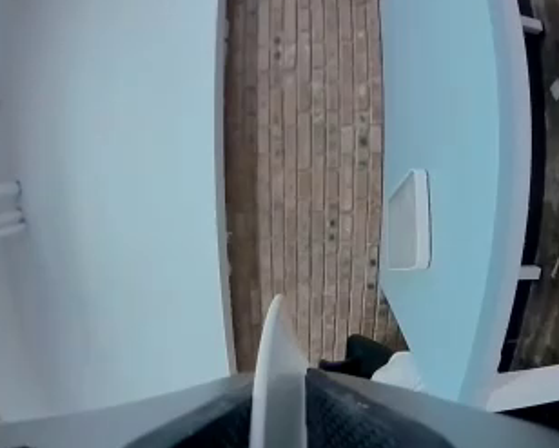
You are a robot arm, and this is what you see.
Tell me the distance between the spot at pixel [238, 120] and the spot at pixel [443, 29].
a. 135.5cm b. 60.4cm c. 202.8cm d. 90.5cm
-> d.
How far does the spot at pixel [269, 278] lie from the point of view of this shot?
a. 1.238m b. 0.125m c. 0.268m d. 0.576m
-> a.
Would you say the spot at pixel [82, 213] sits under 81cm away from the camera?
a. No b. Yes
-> a.
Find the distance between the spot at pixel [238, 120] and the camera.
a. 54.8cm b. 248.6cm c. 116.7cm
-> c.
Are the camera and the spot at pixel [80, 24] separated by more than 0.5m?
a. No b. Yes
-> b.
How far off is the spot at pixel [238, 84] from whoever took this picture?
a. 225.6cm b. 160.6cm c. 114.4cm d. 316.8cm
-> c.
